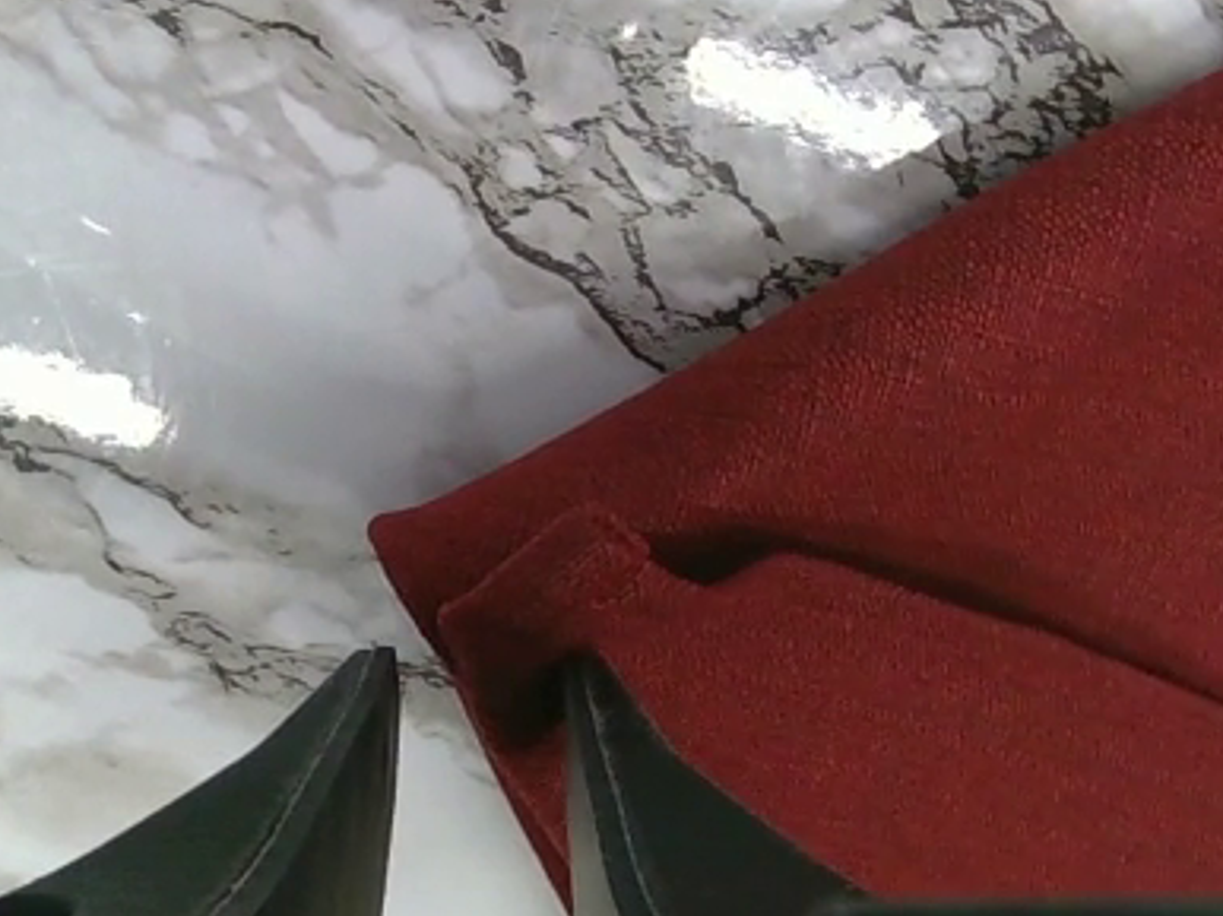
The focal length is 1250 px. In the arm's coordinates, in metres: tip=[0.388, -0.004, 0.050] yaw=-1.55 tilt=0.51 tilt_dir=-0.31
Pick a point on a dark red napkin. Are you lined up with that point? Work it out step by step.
Dark red napkin: at (1082, 556)
Where the gripper would land: (459, 614)
Gap right in the picture: about 0.096 m
Gap up in the picture: about -0.002 m
Picture right, in the arm's axes = (cos(yaw), sin(yaw)) = (cos(-1.55), sin(-1.55)) = (0.021, -1.000)
Picture up, in the arm's axes = (-sin(yaw), cos(yaw)) = (1.000, 0.021)
Move = gap right * picture right + gap up * picture up = 0.096 * (0.021, -1.000) + (-0.002) * (1.000, 0.021) = (0.000, -0.096) m
Goal = tip + move = (0.388, -0.004) + (0.000, -0.096) = (0.388, -0.100) m
Distance to move = sqrt(0.000^2 + (-0.096)^2) = 0.096 m
Lined up (within 0.02 m)? 0.096 >= 0.02, so no
